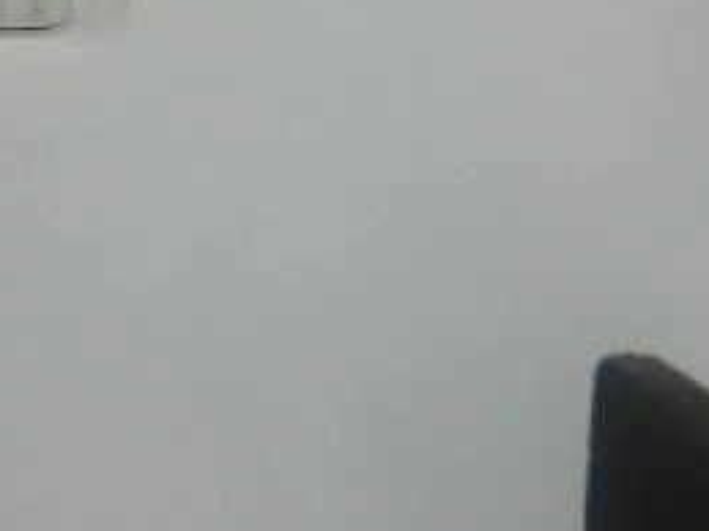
Report the depth value at the spot at pixel x=343, y=327. In metres, please.
That's 0.405 m.
i need the depth for the spot at pixel x=370, y=119
In metres, please.
0.451 m from the camera.
please estimate depth for the spot at pixel x=693, y=17
In metres, please.
I'd say 0.498 m.
Give the 3D distance separating the spot at pixel x=392, y=225 and the spot at pixel x=693, y=17. In metres, please.
roughly 0.148 m
Please tell me the depth of the spot at pixel x=392, y=225 as seen from the camera. In metres, please.
Its depth is about 0.428 m.
From where this photo was taken, how far away is the spot at pixel x=266, y=110 in metres?
0.448 m from the camera.
Now find how far the spot at pixel x=379, y=28 is from the spot at pixel x=370, y=80. In metres, please.
roughly 0.025 m
